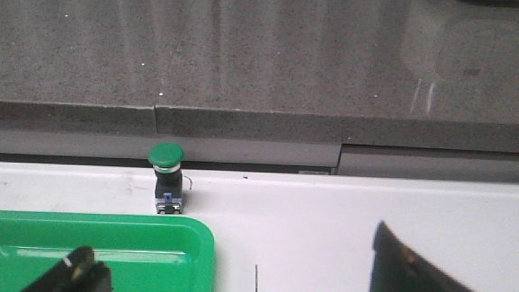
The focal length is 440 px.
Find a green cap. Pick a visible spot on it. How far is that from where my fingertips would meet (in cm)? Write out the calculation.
Where the fingertips would meet: at (239, 275), depth ≈ 11.7 cm
Green cap: at (165, 154), depth ≈ 47.7 cm
Ahead = object depth - fingertip depth = 47.7 - 11.7 = 36.0 cm
Right of the fingertips ≈ -7.0 cm
Down from the fingertips ≈ -3.1 cm
Straight-line distance = sqrt(ahead^2 + right^2 + down^2) = sqrt(36.0^2 + (-7.0)^2 + (-3.1)^2) = 36.8 cm
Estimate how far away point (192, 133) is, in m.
0.53
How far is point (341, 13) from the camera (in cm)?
78.5
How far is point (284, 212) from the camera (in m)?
0.51
